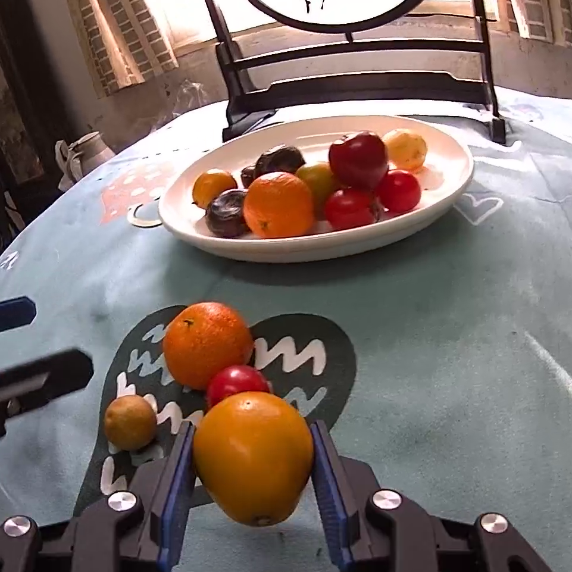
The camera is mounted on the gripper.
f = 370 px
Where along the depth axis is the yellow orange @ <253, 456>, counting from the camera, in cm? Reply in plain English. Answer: The z-distance from the camera to the yellow orange @ <253, 456> is 9.5 centimetres.
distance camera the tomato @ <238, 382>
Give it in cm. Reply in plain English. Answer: From the lens, the tomato @ <238, 382> is about 15.1 centimetres away.
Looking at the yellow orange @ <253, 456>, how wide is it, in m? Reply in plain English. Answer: From the image, the width of the yellow orange @ <253, 456> is estimated at 0.036 metres.
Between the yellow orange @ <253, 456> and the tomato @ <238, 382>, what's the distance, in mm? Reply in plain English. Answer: The real-world distance between the yellow orange @ <253, 456> and the tomato @ <238, 382> is approximately 58 millimetres.
